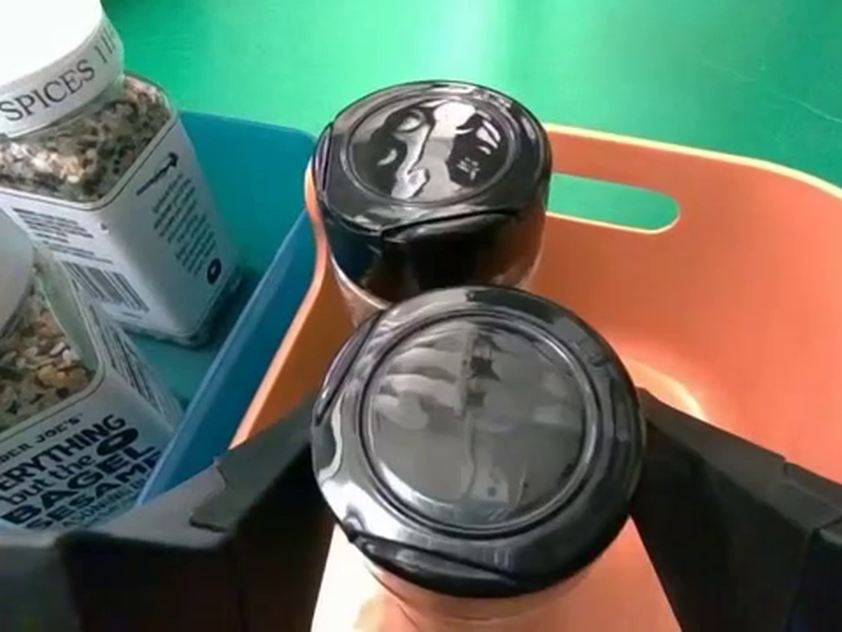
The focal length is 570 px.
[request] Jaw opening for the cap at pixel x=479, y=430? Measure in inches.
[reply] 1.7
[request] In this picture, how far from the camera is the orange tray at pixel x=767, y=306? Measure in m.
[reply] 0.160
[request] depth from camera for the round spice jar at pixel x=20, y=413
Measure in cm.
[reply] 11.3
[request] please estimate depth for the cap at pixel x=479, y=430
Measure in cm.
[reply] 7.4
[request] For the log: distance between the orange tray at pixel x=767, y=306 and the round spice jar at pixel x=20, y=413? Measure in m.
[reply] 0.185
